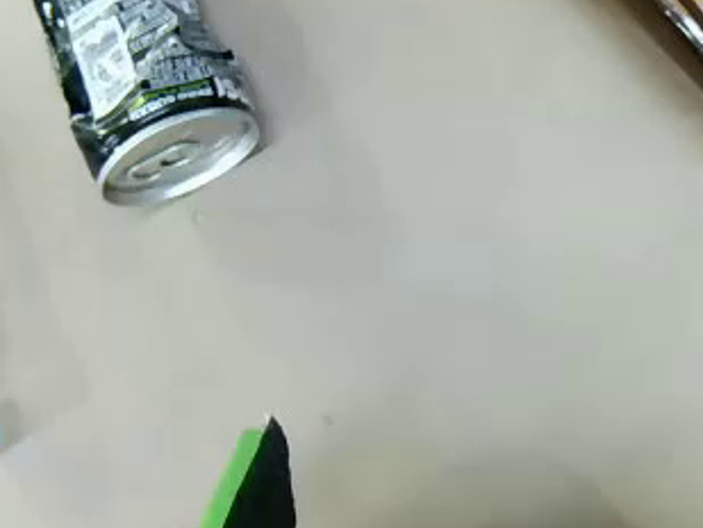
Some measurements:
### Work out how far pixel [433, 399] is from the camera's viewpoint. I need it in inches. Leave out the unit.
9.8

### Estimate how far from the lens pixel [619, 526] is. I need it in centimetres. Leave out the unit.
23.4

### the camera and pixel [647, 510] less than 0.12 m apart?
Nope.

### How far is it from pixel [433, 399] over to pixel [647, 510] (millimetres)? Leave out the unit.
75

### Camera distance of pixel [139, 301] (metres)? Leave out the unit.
0.265

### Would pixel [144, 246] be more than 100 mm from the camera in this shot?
Yep.

